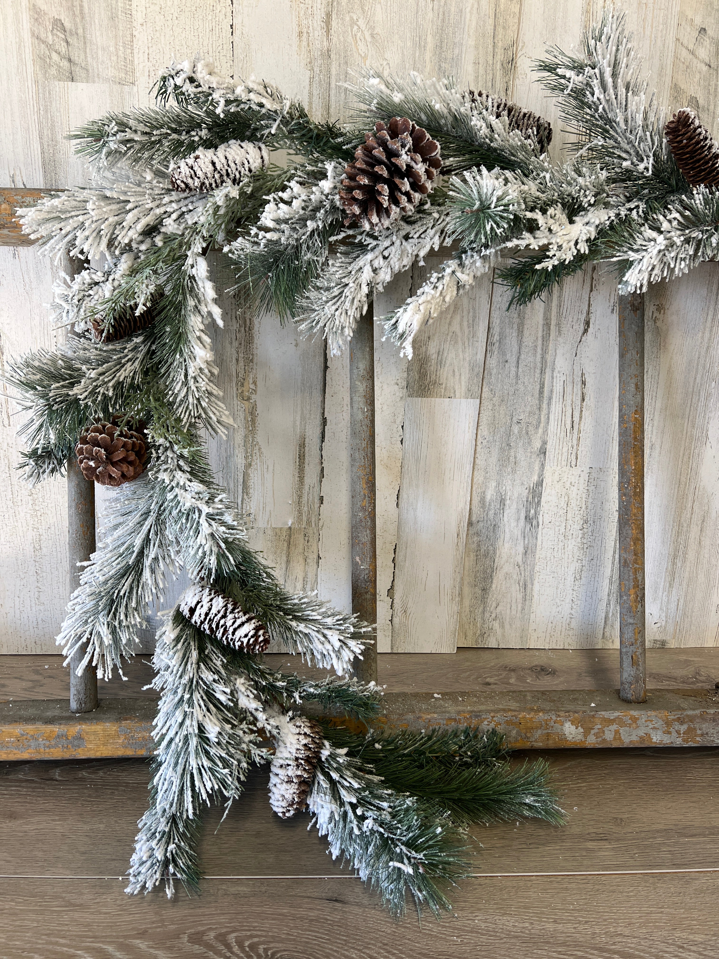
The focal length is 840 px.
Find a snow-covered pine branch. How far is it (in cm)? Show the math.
Pixel: (191, 754)
Edges: (168, 896), (204, 637)
Size in pixels = √((204 - 168)² + (896 - 637)²) = 261 px
Real size ≈ 18.2 cm
Depth = focal length × real size / size in pixels = 840 × 18.2 / 261 = 58.6 cm
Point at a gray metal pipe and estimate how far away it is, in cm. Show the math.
Pixel: (633, 501)
Edges: (630, 293), (633, 702)
Size in pixels = √((633 - 630)² + (702 - 293)²) = 409 px
Real size ≈ 34.9 cm
Depth = focal length × real size / size in pixels = 840 × 34.9 / 409 = 71.7 cm
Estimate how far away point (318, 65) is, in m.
0.692
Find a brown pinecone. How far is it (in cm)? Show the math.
Pixel: (389, 173)
Edges: (348, 225), (422, 129)
Size in pixels = √((422 - 348)² + (225 - 129)²) = 121 px
Real size ≈ 8.5 cm
Depth = focal length × real size / size in pixels = 840 × 8.5 / 121 = 59.0 cm
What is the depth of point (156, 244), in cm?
62.0
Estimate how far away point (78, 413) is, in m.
0.614
